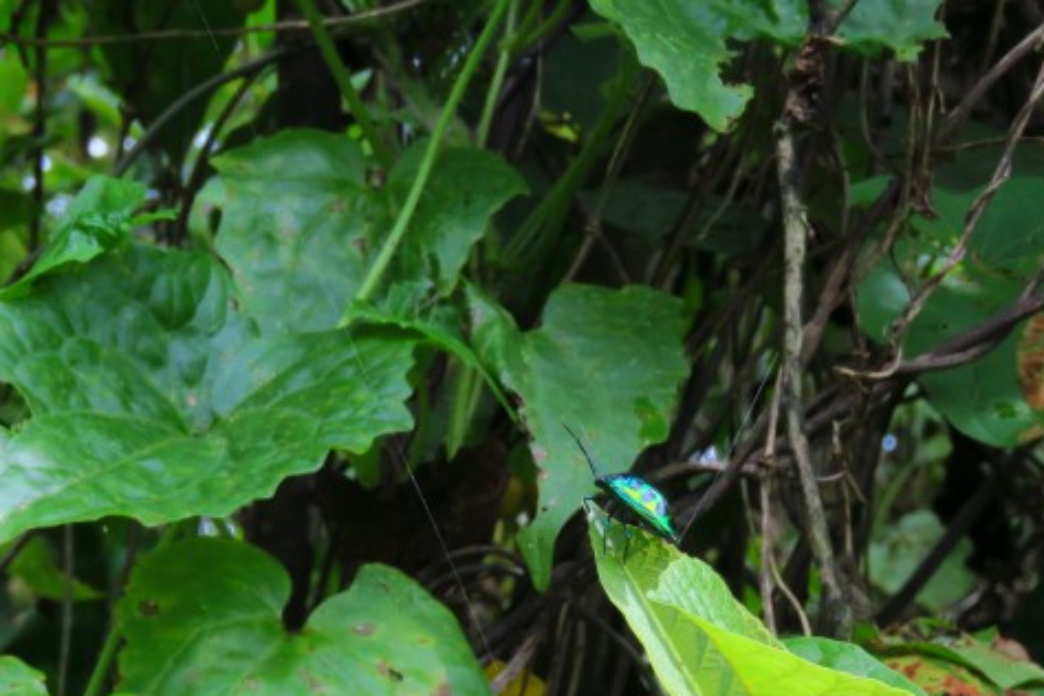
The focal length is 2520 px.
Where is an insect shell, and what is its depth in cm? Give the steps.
Position in the image: (639, 503)
Opposite edges: (606, 474), (677, 540)
Size in pixels = sqrt((677 - 606)^2 + (540 - 474)^2) = 97 px
Physical size ≈ 1.4 cm
Distance = focal length * physical size / size in pixels = 2520 * 1.4 / 97 = 36.4 cm
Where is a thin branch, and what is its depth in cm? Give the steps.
Position in the image: (794, 384)
Opposite edges: (785, 111), (829, 631)
Size in pixels = sqrt((829 - 785)^2 + (631 - 111)^2) = 522 px
Physical size ≈ 8.8 cm
Distance = focal length * physical size / size in pixels = 2520 * 8.8 / 522 = 42.5 cm
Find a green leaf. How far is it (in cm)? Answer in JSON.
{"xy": [159, 401], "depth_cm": 40.6}
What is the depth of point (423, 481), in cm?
47.5
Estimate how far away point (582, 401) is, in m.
0.424
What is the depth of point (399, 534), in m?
0.474
